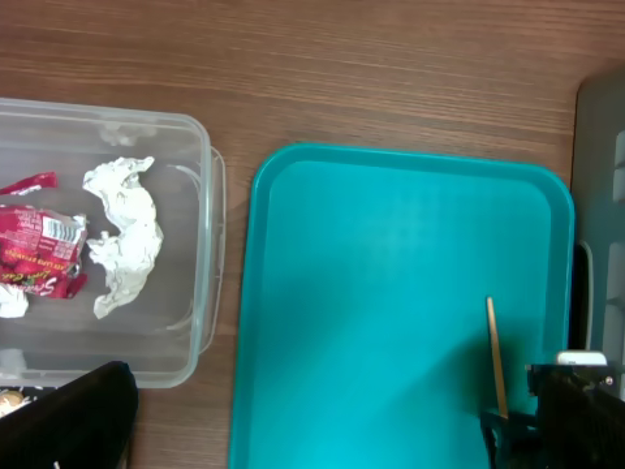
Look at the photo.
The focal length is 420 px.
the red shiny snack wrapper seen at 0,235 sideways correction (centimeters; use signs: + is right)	-28
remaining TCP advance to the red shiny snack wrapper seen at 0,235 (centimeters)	24
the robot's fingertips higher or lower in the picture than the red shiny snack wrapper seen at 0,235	lower
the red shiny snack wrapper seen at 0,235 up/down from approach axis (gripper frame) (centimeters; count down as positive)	8
